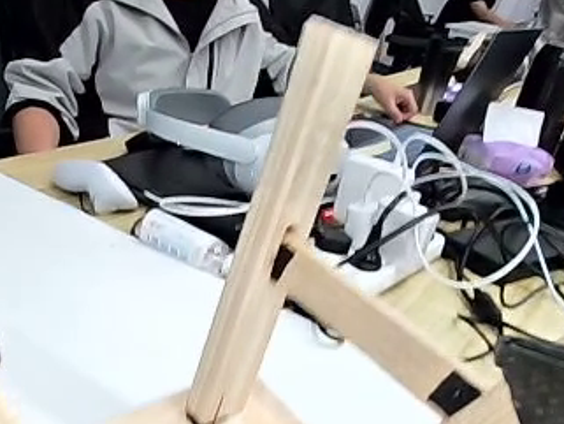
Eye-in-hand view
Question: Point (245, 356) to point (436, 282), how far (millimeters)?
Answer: approx. 361 millimeters

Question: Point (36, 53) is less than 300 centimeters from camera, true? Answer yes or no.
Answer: yes

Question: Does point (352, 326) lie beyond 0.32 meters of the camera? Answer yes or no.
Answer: no

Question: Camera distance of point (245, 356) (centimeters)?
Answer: approx. 31 centimeters

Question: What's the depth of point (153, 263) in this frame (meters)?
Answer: approx. 0.53 meters

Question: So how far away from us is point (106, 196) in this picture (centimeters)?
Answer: approx. 63 centimeters

